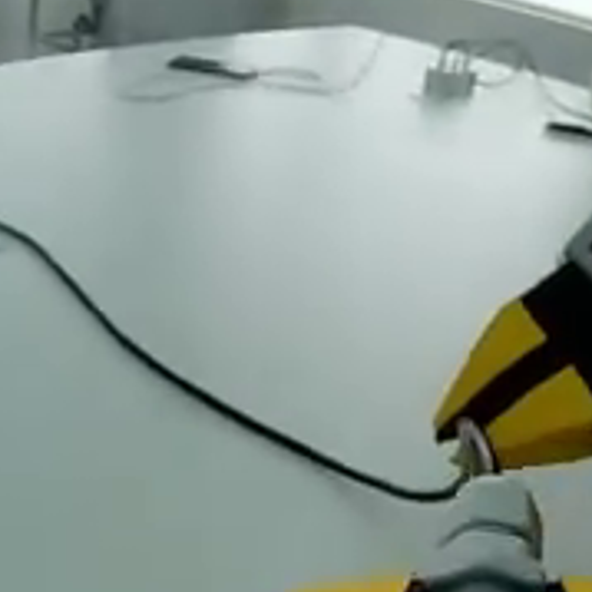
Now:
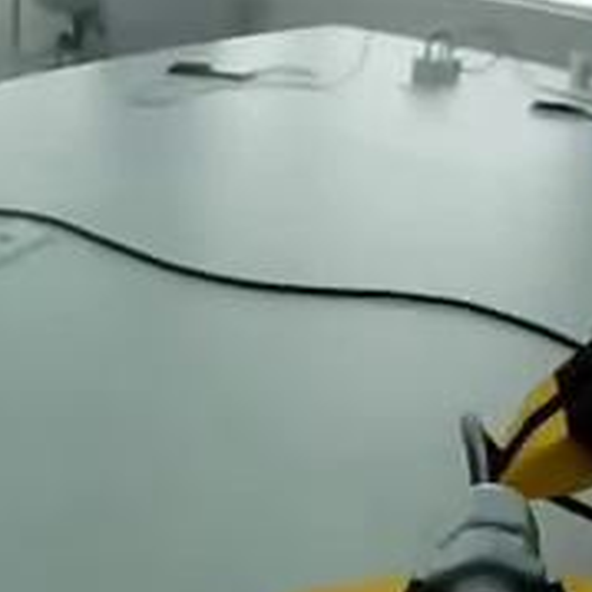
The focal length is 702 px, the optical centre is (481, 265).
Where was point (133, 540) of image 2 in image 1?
out of view
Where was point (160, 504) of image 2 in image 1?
[53, 579]
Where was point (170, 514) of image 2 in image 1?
out of view
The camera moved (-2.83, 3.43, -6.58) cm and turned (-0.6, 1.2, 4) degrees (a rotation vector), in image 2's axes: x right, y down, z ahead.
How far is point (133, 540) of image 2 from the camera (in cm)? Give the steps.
Match in image 1: out of view, so can't triangulate
Estimated depth ≈ 29.6 cm
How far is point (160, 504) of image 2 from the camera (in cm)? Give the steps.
Match in image 1: (53, 579)
Lens distortion: too large to triangulate
Estimated depth ≈ 32.3 cm
